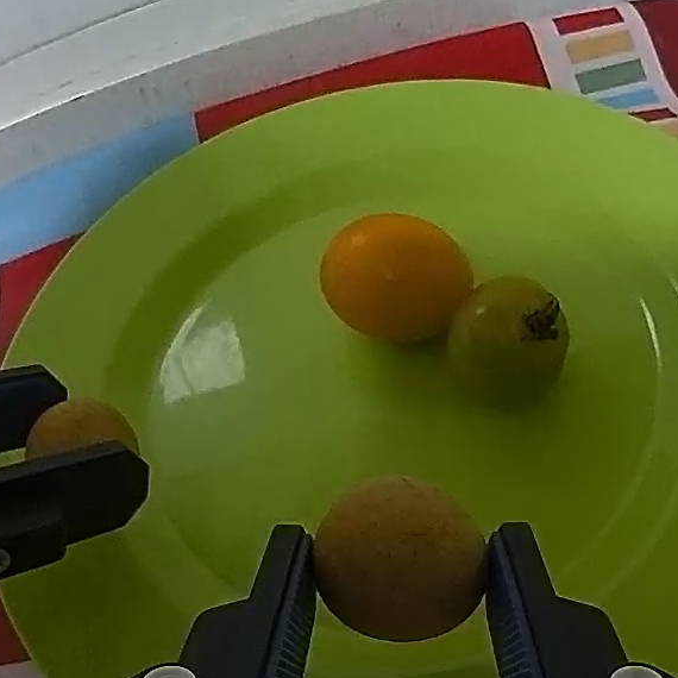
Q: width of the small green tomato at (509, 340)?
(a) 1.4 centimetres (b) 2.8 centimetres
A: (b)
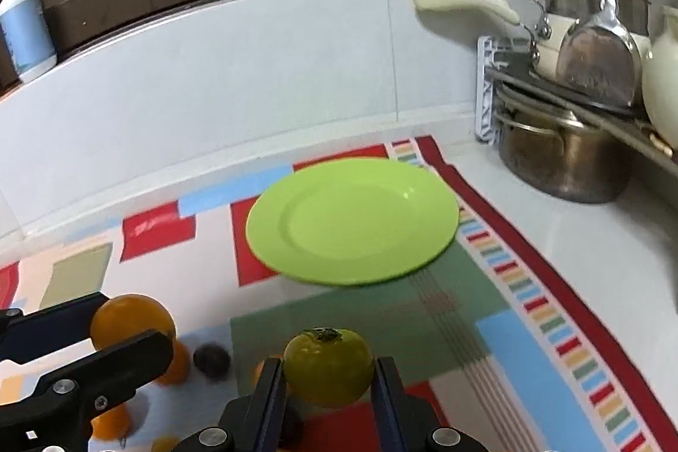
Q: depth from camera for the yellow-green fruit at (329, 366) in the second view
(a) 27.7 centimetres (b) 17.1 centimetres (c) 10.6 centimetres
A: (c)
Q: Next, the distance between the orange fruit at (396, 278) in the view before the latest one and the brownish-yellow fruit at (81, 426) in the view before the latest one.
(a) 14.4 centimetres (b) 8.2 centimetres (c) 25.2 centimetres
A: (b)
